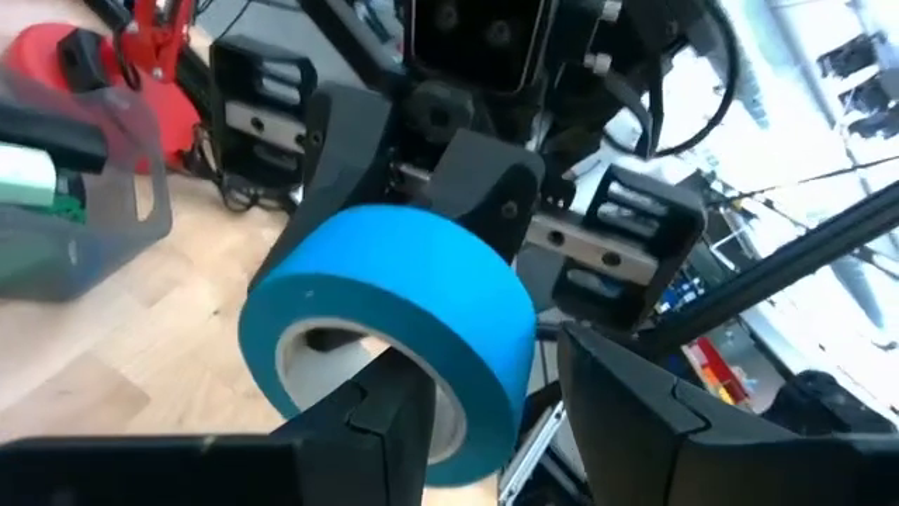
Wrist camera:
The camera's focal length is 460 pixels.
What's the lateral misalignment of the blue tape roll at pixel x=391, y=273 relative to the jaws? Left by 2 centimeters
